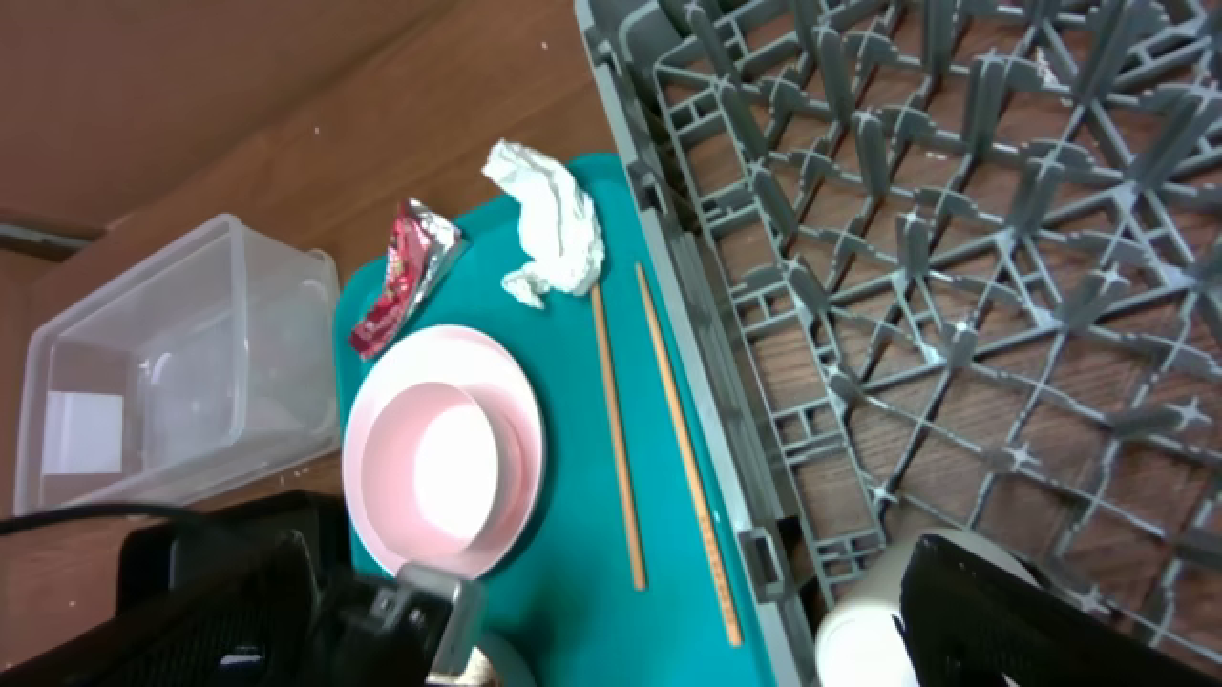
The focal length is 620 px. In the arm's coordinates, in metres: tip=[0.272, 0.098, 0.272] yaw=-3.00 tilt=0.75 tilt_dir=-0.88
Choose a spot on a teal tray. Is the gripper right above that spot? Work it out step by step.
Teal tray: pixel (600, 632)
Where the gripper would land: (827, 493)
Gap right in the picture ~ -0.140 m
Gap up in the picture ~ -0.089 m
Picture right, in the arm's axes = (cos(yaw), sin(yaw)) = (cos(-3.00), sin(-3.00)) = (-0.990, -0.141)
Picture up, in the arm's axes = (-sin(yaw), cos(yaw)) = (0.141, -0.990)
Move = gap right * picture right + gap up * picture up = -0.140 * (-0.990, -0.141) + (-0.089) * (0.141, -0.990) = (0.126, 0.108) m
Target = tip + move = (0.272, 0.098) + (0.126, 0.108) = (0.398, 0.206) m
Length of the move = sqrt(0.126**2 + 0.108**2) = 0.166 m
Lined up (within 0.02 m)? 0.166 >= 0.02, so no
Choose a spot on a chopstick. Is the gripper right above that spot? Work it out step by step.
Chopstick: pixel (697, 483)
Where the gripper would land: (827, 493)
Gap right in the picture ~ -0.073 m
Gap up in the picture ~ 0.004 m
Picture right, in the arm's axes = (cos(yaw), sin(yaw)) = (cos(-3.00), sin(-3.00)) = (-0.990, -0.141)
Picture up, in the arm's axes = (-sin(yaw), cos(yaw)) = (0.141, -0.990)
Move = gap right * picture right + gap up * picture up = -0.073 * (-0.990, -0.141) + 0.004 * (0.141, -0.990) = (0.073, 0.006) m
Target = tip + move = (0.272, 0.098) + (0.073, 0.006) = (0.345, 0.104) m
Length of the move = sqrt(0.073**2 + 0.006**2) = 0.073 m
Lined up (within 0.02 m)? 0.073 >= 0.02, so no
